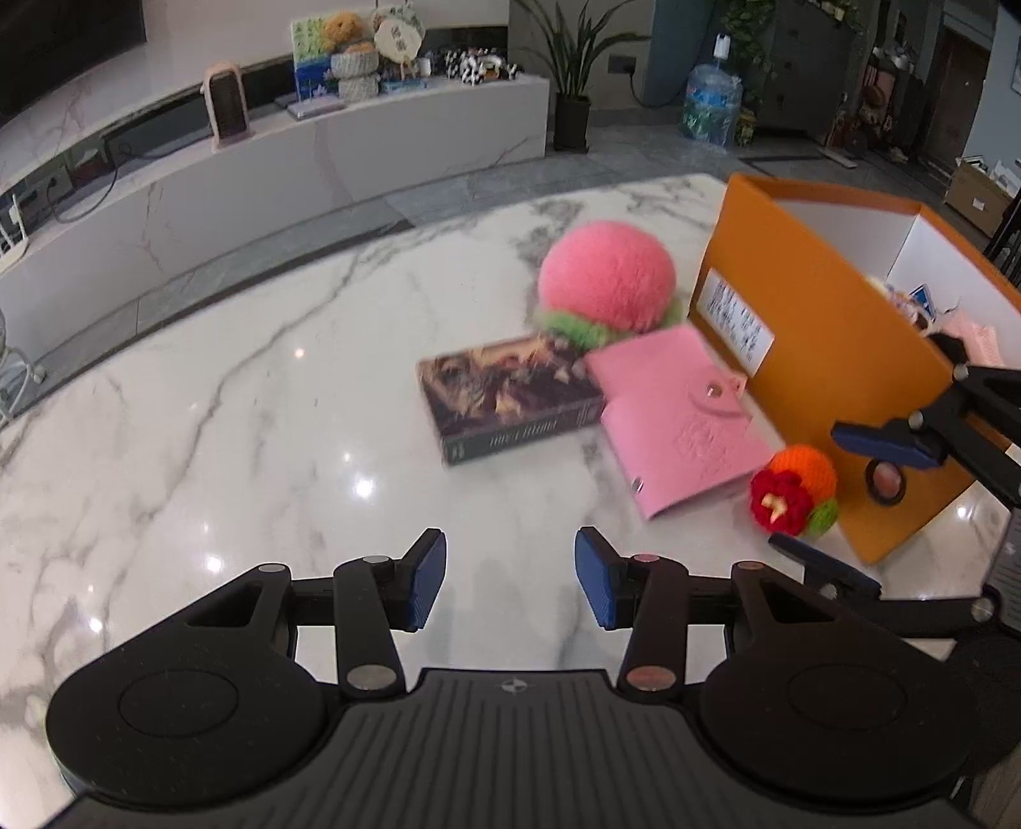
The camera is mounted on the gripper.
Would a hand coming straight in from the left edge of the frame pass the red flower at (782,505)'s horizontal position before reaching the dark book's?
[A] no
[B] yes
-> A
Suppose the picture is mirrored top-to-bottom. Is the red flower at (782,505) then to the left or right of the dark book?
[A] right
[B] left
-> A
